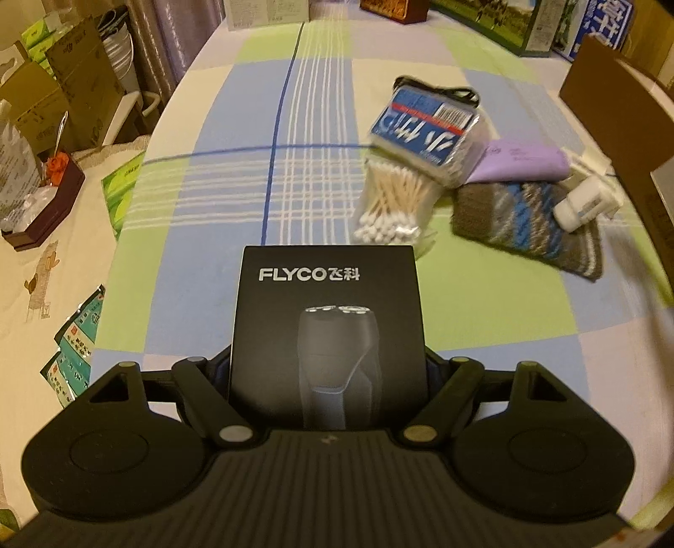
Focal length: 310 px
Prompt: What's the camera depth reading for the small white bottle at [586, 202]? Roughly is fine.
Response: Approximately 0.17 metres.

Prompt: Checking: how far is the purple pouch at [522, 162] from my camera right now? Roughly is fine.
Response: Approximately 0.20 metres.

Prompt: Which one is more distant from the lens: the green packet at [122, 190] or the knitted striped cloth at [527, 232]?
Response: The green packet.

